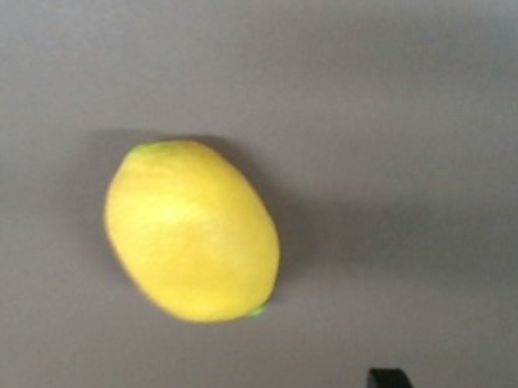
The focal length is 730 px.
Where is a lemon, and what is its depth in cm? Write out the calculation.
Position in the image: (193, 230)
Edges: (120, 162), (264, 306)
Size in pixels = sqrt((264 - 120)^2 + (306 - 162)^2) = 204 px
True size: about 8.7 cm
Distance = focal length * true size / size in pixels = 730 * 8.7 / 204 = 31.1 cm
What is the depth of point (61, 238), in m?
0.35
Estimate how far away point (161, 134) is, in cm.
34.2
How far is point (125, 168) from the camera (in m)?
0.31
